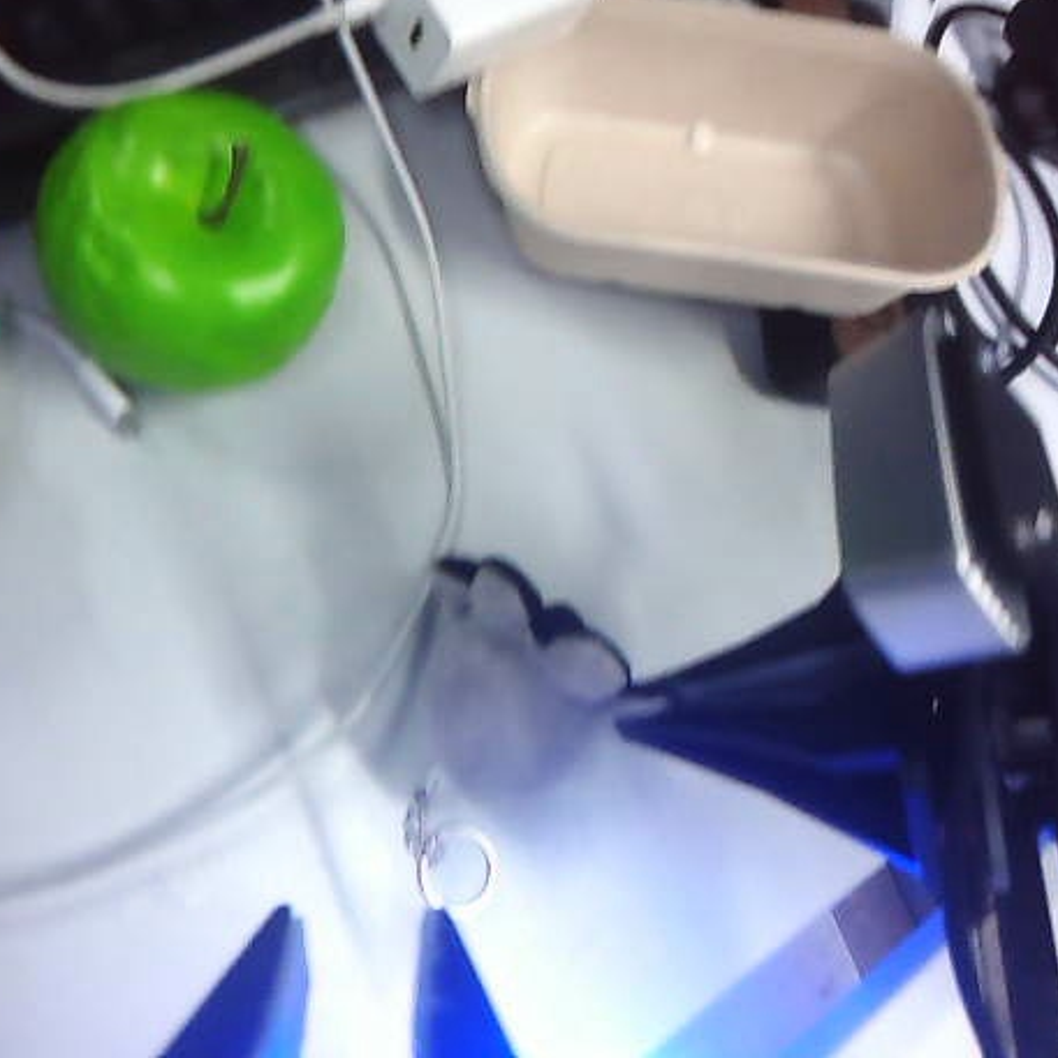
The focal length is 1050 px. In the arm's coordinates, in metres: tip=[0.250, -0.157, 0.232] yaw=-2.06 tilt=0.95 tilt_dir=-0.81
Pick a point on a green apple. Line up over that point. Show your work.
Green apple: at (190, 214)
Spot straight below the gripper: (91, 917)
Offset right in the image ≈ -0.009 m (as if seen from straight overhead; perspective puts the point's pixel right of the landing spot)
Offset up in the image ≈ 0.168 m
Image right, in the arm's axes = (cos(yaw), sin(yaw)) = (cos(-2.06), sin(-2.06)) = (-0.470, -0.883)
Image up, in the arm's axes = (-sin(yaw), cos(yaw)) = (0.883, -0.470)
Move = offset right × image right + offset up × image up = -0.009 × (-0.470, -0.883) + 0.168 × (0.883, -0.470) = (0.153, -0.071) m
New position = tip + move = (0.250, -0.157) + (0.153, -0.071) = (0.403, -0.228) m
Distance to move = √(0.153² + (-0.071)²) = 0.169 m
Lined up before moving (within 0.02 m)? 0.169 ≥ 0.02, so no
